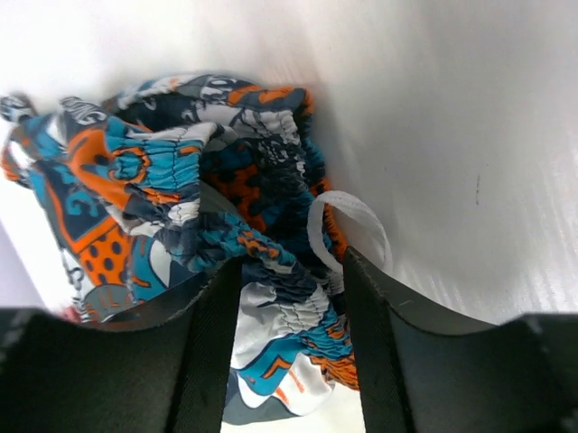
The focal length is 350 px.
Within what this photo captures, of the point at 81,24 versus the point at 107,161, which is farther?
the point at 81,24

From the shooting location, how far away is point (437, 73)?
138mm

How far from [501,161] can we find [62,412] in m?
0.149

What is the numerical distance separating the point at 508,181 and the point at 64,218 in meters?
0.381

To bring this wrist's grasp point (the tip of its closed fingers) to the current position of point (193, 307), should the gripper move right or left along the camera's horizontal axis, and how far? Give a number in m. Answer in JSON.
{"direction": "left", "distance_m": 0.023}

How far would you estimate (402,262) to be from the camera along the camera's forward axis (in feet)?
0.568

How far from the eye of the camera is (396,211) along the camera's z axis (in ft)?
0.546

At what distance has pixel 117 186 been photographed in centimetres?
13.9

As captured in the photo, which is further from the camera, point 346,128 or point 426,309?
point 346,128

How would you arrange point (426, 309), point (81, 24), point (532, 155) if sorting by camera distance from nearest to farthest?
point (426, 309), point (532, 155), point (81, 24)

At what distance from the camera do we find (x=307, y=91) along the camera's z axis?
0.164 m

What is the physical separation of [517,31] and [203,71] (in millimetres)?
167

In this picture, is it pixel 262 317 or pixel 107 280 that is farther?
pixel 107 280

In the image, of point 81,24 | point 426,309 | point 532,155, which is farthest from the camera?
point 81,24

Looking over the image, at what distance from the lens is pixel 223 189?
0.194m

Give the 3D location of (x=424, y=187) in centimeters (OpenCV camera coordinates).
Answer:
(6.0, -1.7, 15.5)

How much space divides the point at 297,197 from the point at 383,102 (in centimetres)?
5.8

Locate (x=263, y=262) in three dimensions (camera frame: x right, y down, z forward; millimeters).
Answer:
(-10, 15, 140)

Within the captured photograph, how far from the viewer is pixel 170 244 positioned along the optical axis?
0.449ft

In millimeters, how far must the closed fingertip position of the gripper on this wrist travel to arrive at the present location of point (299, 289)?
12

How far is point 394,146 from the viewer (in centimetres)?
15.7

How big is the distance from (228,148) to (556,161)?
0.141 meters

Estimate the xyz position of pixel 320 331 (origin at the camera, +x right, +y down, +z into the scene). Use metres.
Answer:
(0.014, 0.049, 0.163)

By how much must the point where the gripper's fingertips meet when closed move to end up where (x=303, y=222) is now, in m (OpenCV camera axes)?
(0.009, -0.018, 0.027)

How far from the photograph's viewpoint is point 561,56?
0.113 metres

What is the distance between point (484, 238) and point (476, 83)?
2.43 inches

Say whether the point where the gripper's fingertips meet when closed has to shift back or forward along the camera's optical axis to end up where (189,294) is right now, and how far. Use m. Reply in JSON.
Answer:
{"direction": "back", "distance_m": 0.047}
